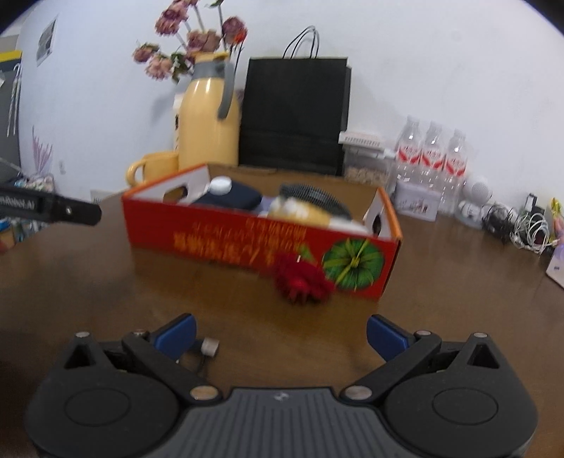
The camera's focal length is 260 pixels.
Q1. I'd like the real length of the red pompom at (300, 280), please. Measure in cm.
A1. Roughly 5.6 centimeters.

Q2. Can you see whether the box at (245, 239) or the yellow thermos jug at (208, 115) is farther from the camera?
A2. The yellow thermos jug is farther.

Q3. Give me the range from the camera to the red pompom at (300, 280). Measure in cm.
A3. Approximately 22.2 centimeters.

Q4. Tell me the distance between the box at (245, 239) and the red pompom at (300, 280). Measure in cm.
A4. About 7.4 centimeters apart.

